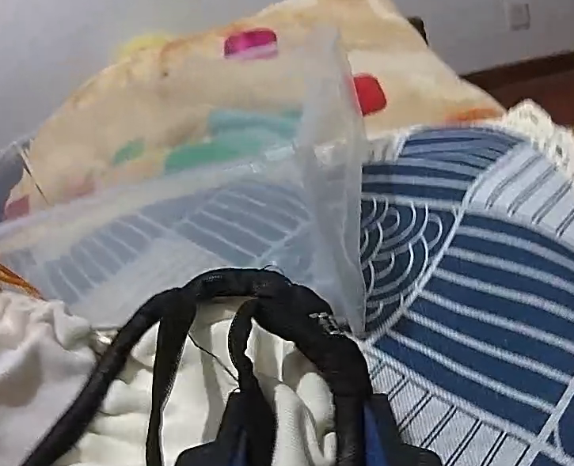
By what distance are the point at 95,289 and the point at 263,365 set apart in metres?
0.098

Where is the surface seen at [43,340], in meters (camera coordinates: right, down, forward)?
(-0.083, 0.034, 0.149)

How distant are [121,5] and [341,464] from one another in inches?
62.82

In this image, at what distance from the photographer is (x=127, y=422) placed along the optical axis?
0.427 ft

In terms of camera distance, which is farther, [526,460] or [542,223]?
[542,223]

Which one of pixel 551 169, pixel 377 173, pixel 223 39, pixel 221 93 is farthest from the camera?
pixel 223 39

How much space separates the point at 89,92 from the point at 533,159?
0.784 metres

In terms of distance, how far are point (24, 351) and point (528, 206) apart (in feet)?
0.641

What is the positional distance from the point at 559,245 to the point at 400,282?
2.53 inches

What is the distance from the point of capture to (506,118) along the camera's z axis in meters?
0.291

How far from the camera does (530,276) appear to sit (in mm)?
158

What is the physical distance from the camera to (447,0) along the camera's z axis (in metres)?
1.484

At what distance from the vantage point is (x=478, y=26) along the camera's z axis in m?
1.543

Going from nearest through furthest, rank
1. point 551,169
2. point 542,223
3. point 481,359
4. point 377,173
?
1. point 481,359
2. point 542,223
3. point 551,169
4. point 377,173

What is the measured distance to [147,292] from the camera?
0.183 m

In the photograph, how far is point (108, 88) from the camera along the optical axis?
0.776 meters

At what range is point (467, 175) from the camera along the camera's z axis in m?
0.208

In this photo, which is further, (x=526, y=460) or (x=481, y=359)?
(x=481, y=359)

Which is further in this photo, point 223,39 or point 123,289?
point 223,39

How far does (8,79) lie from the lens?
143.6cm

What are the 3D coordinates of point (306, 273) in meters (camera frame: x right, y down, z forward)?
(0.006, 0.014, 0.164)

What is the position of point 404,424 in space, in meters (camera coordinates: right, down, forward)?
(0.036, 0.058, 0.139)
